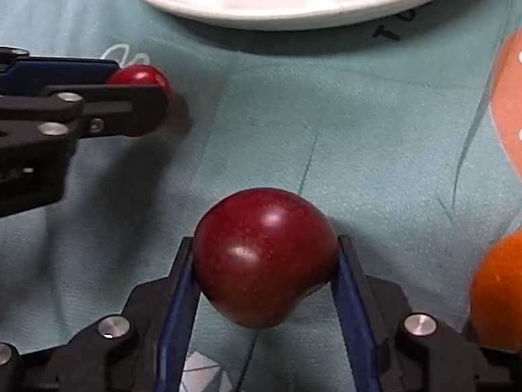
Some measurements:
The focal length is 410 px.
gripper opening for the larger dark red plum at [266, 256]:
4 centimeters
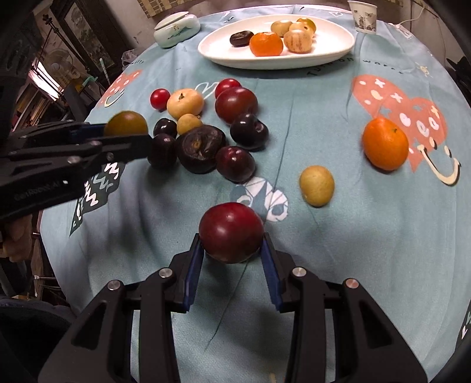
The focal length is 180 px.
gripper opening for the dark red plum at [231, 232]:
4 centimeters
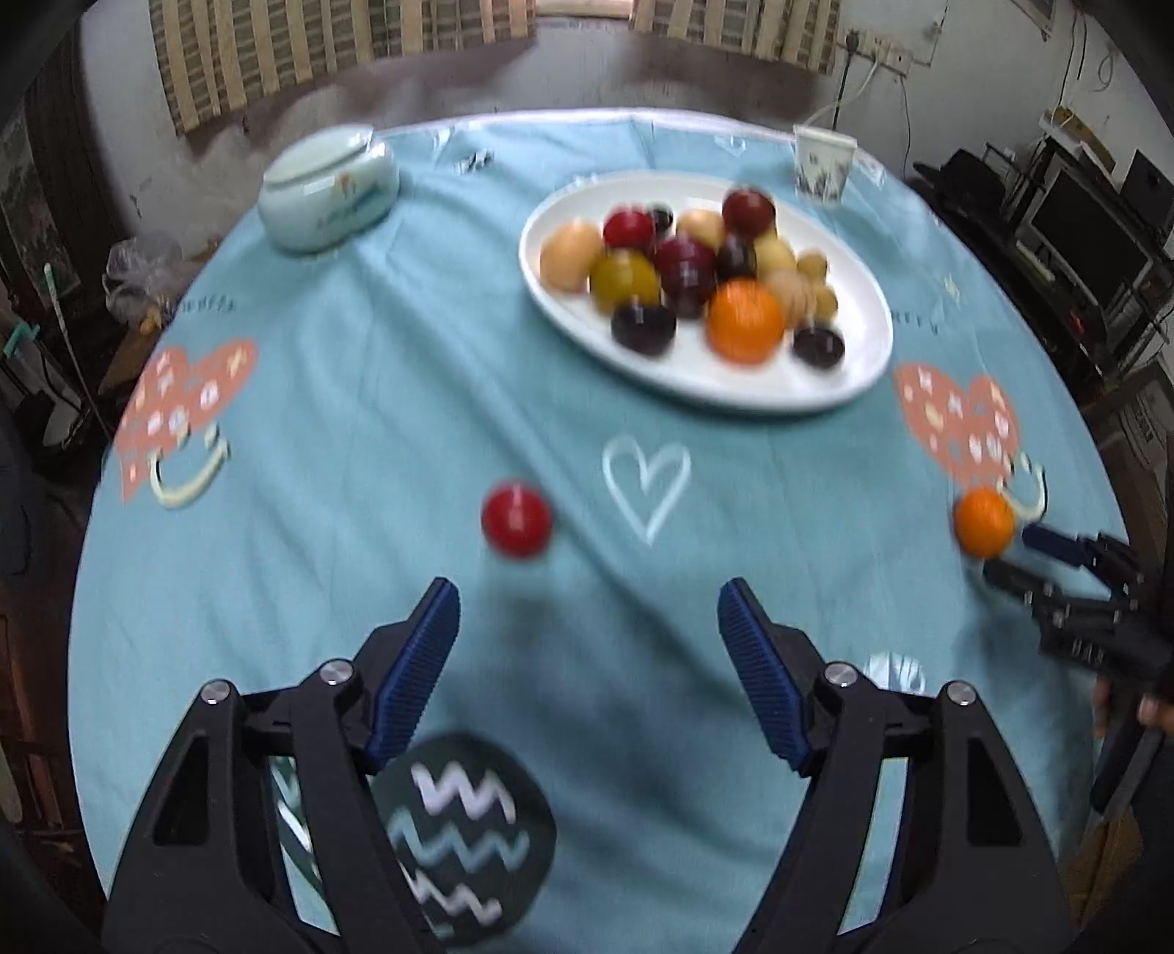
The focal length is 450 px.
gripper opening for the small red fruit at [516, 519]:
3 centimeters
